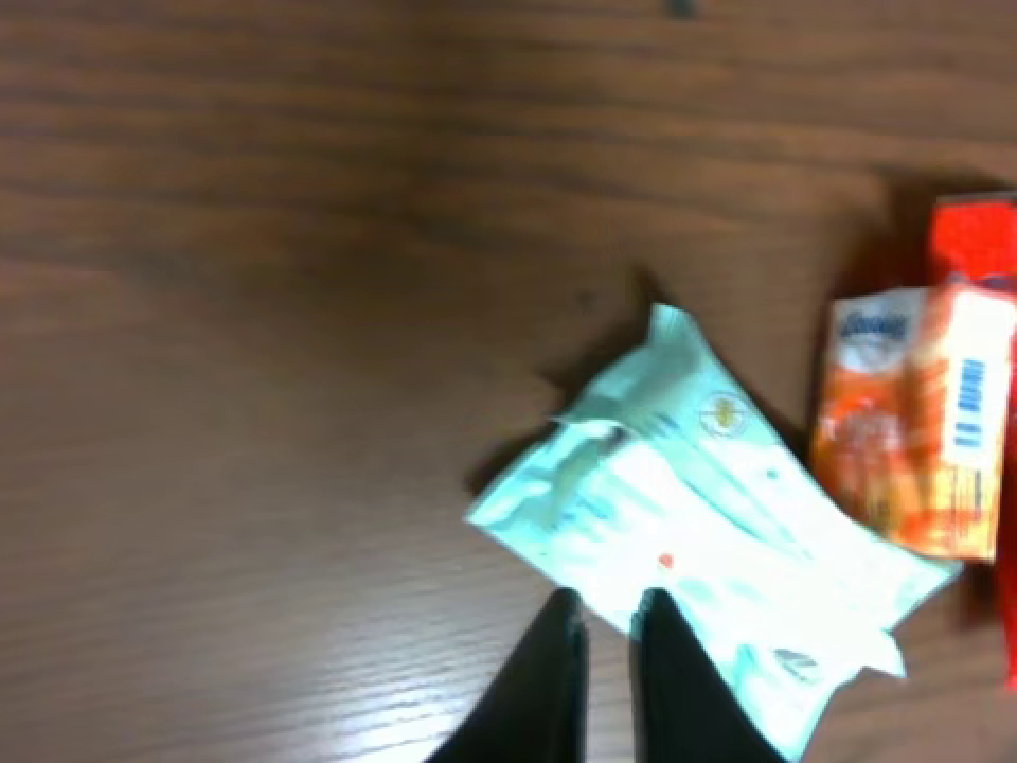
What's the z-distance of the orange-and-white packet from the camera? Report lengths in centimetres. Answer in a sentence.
The orange-and-white packet appears at a camera distance of 19.2 cm.
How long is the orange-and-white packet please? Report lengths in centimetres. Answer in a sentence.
The longest side of the orange-and-white packet is approximately 7.2 cm.
